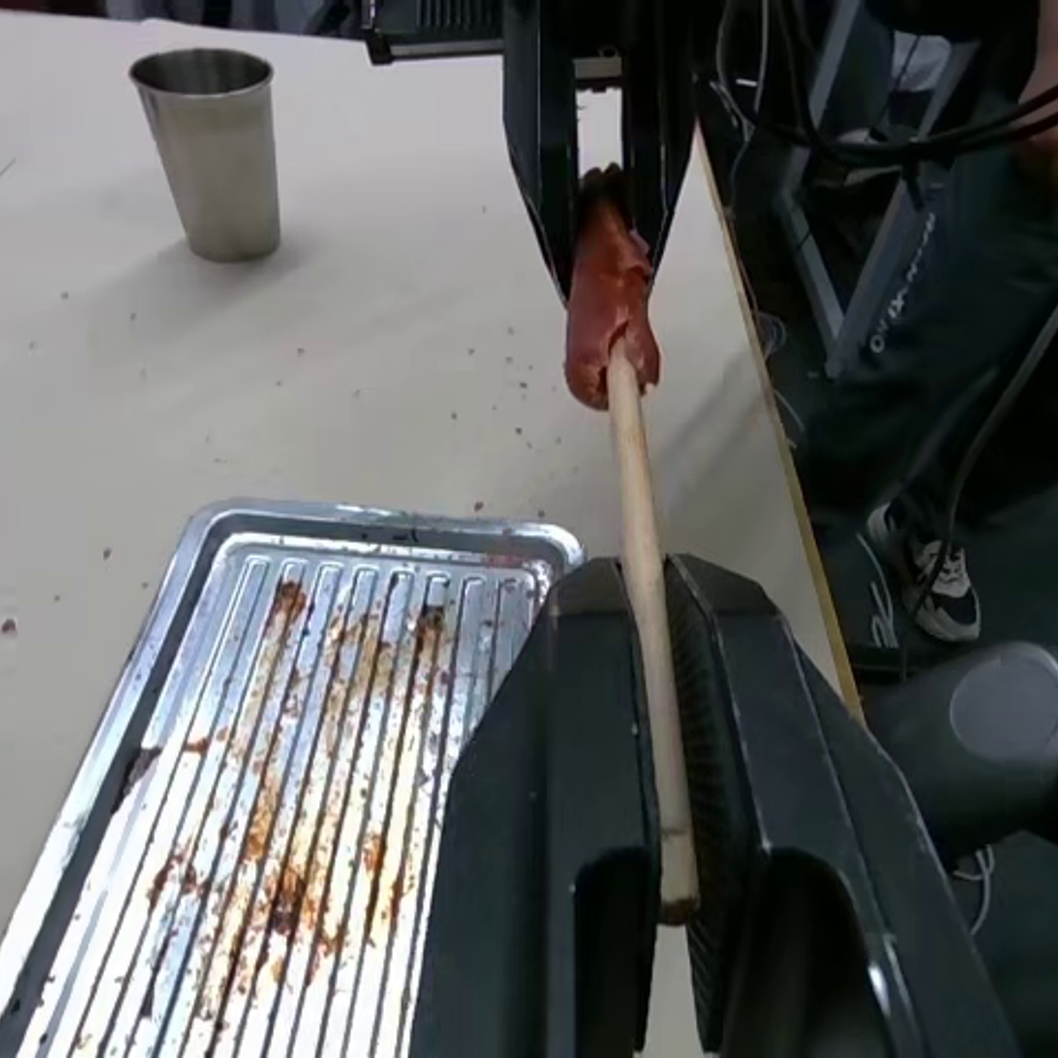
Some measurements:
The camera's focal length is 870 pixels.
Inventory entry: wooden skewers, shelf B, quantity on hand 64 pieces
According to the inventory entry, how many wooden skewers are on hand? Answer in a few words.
64 pieces
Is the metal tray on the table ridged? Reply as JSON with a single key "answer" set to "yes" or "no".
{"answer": "yes"}
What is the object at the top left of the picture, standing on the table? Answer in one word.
Cup
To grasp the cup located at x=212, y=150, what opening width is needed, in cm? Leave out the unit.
5.1
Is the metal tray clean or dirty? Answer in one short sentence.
The tray is dirty, with brown residue on it.
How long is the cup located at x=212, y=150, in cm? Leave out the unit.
9.6
